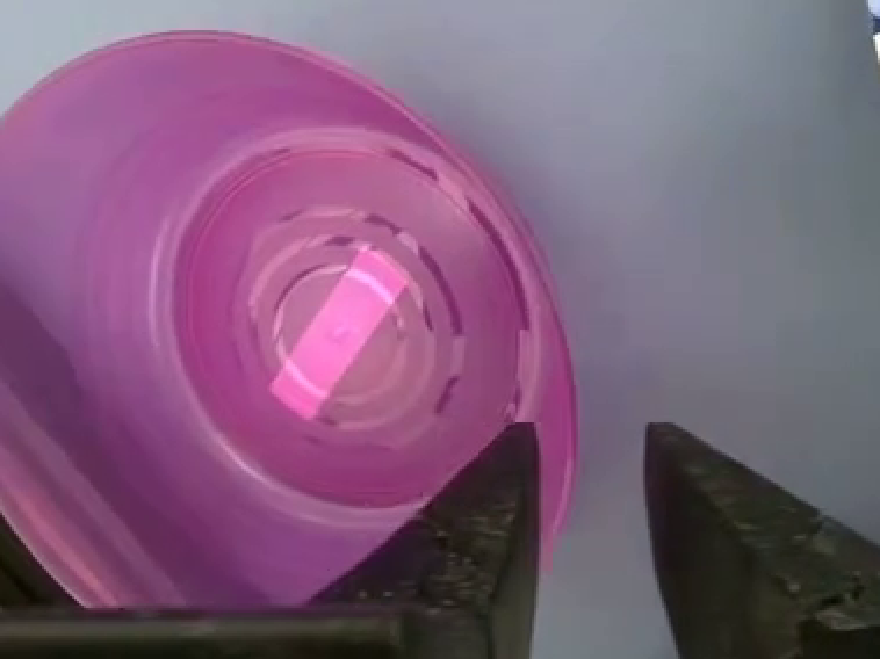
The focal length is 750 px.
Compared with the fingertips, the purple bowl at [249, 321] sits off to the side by 6.7 centimeters left.
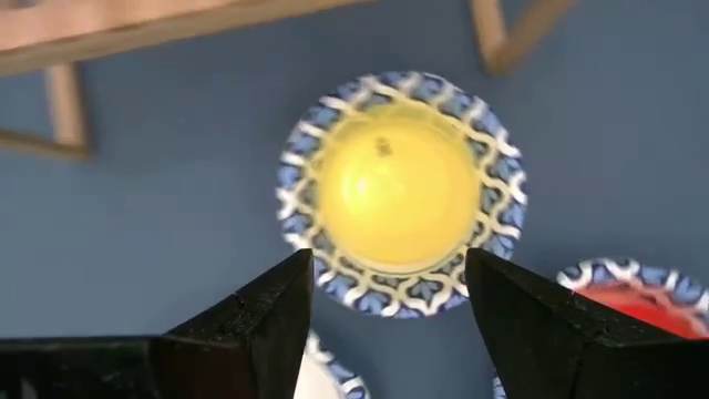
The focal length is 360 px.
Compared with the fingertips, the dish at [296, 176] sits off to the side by 5.8 centimeters left.
